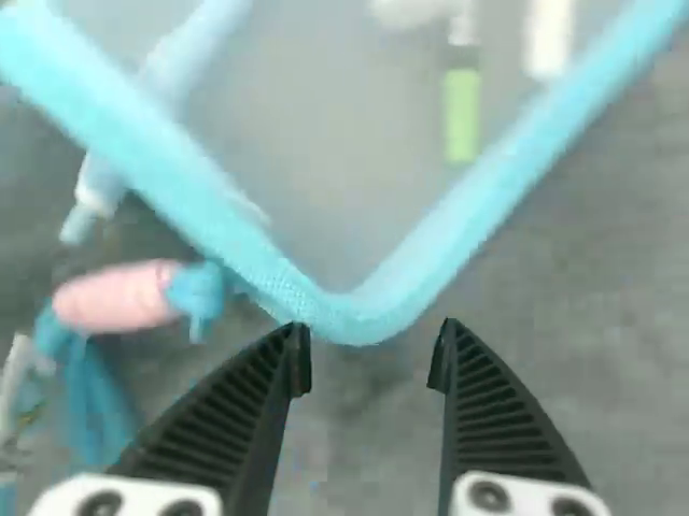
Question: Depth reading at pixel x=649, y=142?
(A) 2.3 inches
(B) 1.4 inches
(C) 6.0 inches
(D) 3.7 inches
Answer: (C)

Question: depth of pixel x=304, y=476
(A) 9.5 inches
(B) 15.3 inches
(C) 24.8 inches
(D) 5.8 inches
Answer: (D)

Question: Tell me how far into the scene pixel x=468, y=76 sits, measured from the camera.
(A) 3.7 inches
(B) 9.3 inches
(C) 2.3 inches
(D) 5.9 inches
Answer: (D)

